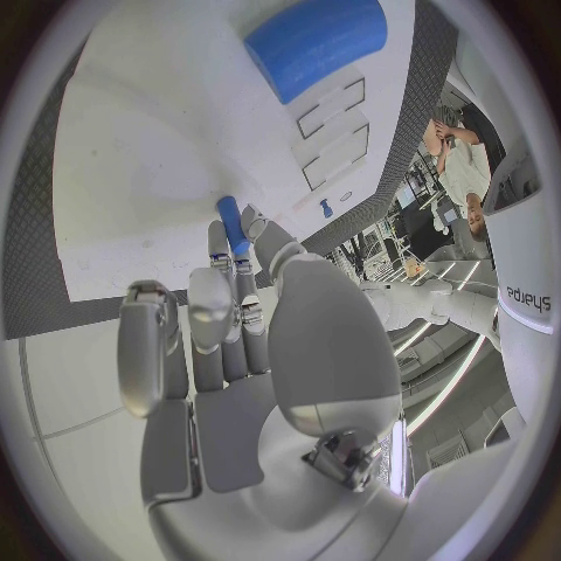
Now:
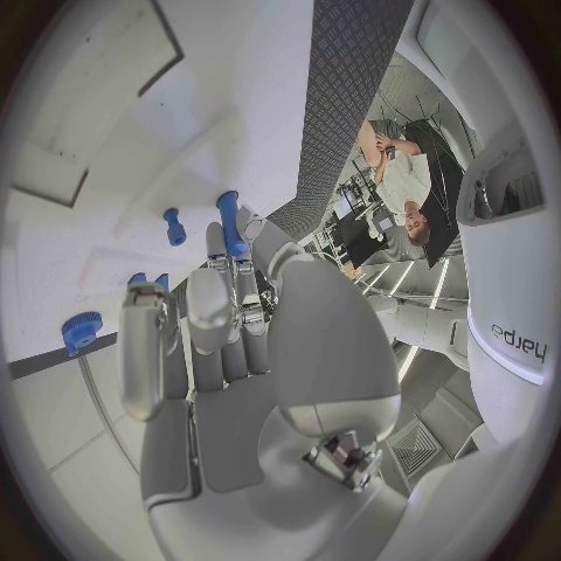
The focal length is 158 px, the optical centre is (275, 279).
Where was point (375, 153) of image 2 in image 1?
[436, 142]
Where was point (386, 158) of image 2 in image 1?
[446, 146]
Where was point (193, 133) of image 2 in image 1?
[348, 167]
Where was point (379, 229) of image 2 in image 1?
[444, 221]
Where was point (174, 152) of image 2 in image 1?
[339, 174]
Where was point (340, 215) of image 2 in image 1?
[403, 204]
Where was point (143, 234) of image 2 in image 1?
[305, 209]
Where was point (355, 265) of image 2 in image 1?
[419, 260]
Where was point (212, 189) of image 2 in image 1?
[342, 190]
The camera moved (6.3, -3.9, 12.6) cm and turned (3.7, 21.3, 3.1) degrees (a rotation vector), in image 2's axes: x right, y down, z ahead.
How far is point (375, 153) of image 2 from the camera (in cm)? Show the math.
Match in image 1: (436, 142)
Lens distortion: too large to triangulate
Depth ≈ 83.0 cm
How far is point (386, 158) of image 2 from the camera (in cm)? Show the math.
Match in image 1: (446, 146)
Lens distortion: too large to triangulate
Depth ≈ 83.3 cm
